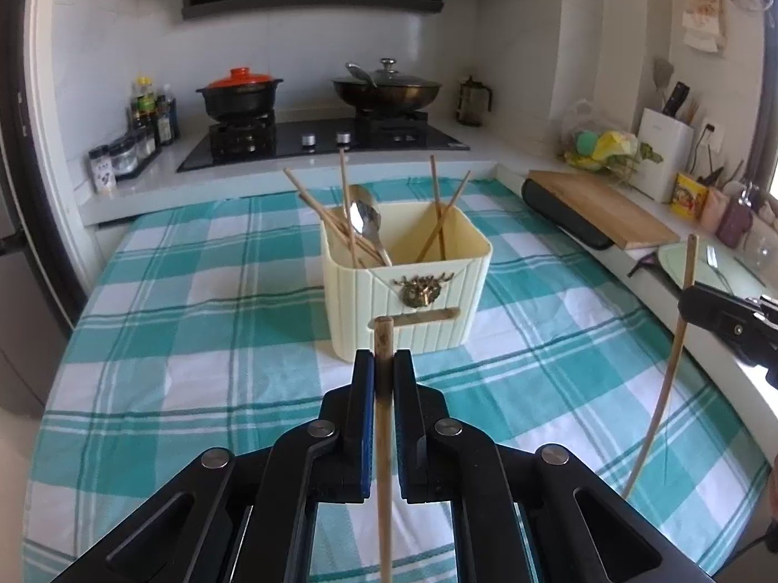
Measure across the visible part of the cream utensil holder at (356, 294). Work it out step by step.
Real span: about 15.7 cm
Edge pixels: (324, 287), (488, 267)
Span in pixels = sqrt((488 - 324)^2 + (287 - 267)^2) = 165 px
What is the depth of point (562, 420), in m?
0.298
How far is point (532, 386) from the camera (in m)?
0.336
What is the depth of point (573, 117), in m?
0.816
